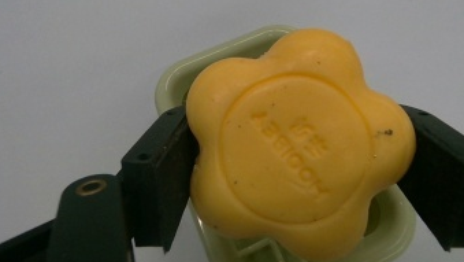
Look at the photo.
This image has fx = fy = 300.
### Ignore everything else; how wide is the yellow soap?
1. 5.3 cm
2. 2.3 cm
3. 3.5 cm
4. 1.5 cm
1.

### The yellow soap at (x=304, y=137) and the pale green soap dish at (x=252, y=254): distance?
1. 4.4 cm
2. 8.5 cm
2.

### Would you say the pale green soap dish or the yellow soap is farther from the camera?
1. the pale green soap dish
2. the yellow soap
1.

